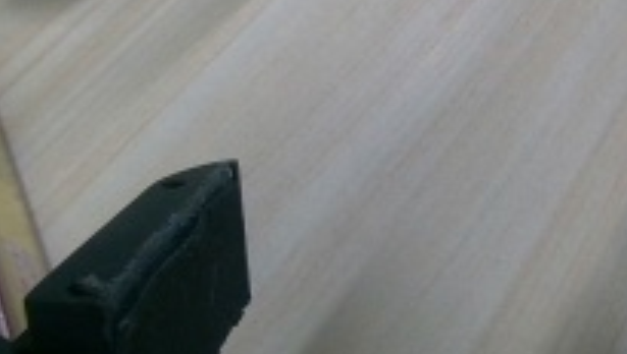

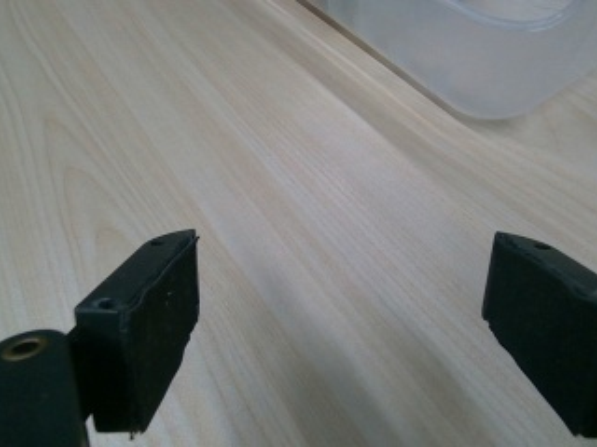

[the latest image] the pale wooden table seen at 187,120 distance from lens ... 20 centimetres
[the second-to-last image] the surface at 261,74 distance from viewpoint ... 15 centimetres
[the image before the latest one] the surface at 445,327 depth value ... 12 centimetres
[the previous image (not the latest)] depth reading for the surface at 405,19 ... 16 centimetres
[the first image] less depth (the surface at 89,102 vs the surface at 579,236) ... The surface at 579,236
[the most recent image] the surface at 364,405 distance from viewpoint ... 12 centimetres
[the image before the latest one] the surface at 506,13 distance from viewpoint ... 15 centimetres
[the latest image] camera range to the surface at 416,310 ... 13 centimetres
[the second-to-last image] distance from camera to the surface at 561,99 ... 14 centimetres
